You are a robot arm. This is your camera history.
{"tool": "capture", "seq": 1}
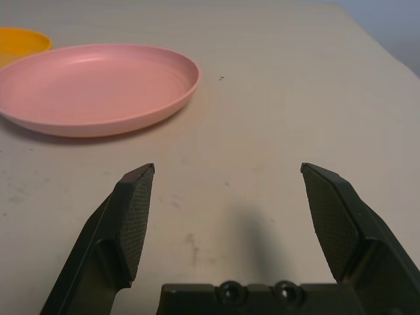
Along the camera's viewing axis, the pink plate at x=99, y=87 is 0.270 metres out.
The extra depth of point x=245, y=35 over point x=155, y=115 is 0.202 metres.
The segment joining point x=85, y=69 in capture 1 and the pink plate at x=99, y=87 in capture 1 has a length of 0.042 metres.
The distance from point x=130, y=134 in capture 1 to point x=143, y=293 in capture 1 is 0.134 metres.
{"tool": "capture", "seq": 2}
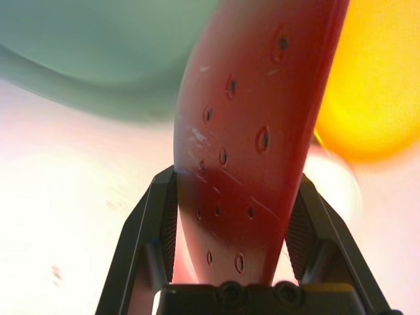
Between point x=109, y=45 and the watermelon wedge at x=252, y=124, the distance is 0.127 metres.
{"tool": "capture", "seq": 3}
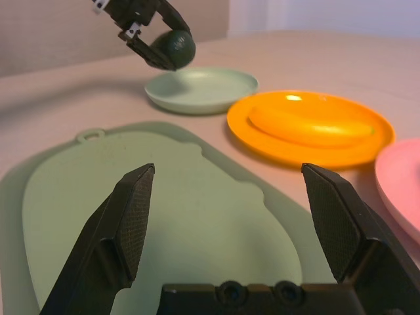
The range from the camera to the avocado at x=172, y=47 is 0.388 metres.
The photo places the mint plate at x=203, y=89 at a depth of 0.514 metres.
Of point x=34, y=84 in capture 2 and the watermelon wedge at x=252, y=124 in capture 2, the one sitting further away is point x=34, y=84 in capture 2.
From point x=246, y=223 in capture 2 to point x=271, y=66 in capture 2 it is 0.048 metres.
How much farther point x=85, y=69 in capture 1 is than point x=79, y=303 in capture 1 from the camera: 0.225 metres.
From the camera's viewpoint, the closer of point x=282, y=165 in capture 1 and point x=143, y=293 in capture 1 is point x=143, y=293 in capture 1.
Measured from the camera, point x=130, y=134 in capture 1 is 0.226 metres away.
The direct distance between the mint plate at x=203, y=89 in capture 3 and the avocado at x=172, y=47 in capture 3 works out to 0.137 metres.
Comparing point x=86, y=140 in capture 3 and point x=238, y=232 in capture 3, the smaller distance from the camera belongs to point x=238, y=232 in capture 3.
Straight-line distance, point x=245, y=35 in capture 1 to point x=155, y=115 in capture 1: 0.281 metres.
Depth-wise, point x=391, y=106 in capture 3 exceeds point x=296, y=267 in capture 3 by 0.217 metres.
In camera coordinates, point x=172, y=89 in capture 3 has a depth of 0.505 metres.
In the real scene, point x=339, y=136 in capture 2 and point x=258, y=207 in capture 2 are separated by 0.172 metres, point to point.
